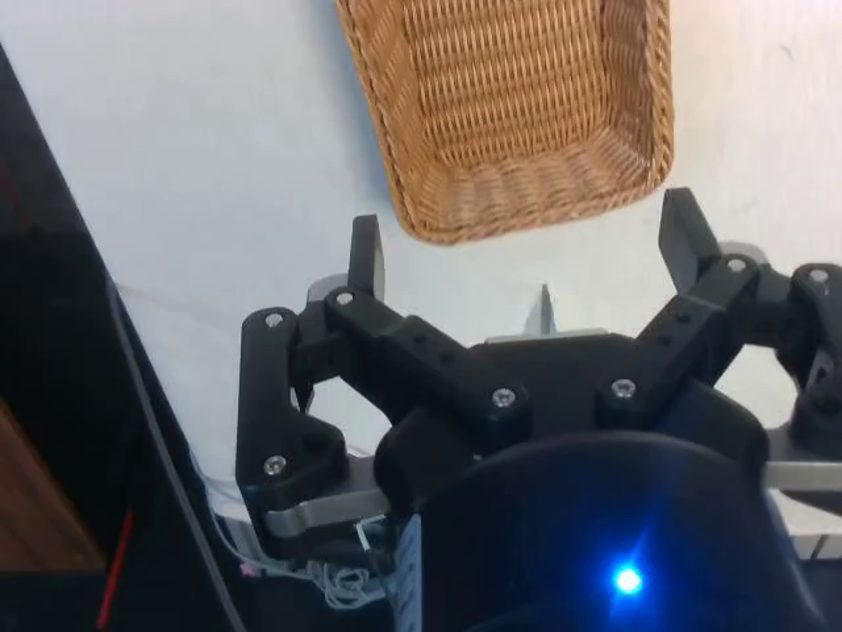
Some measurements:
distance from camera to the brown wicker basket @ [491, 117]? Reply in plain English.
The brown wicker basket @ [491, 117] sits about 57.4 centimeters away.
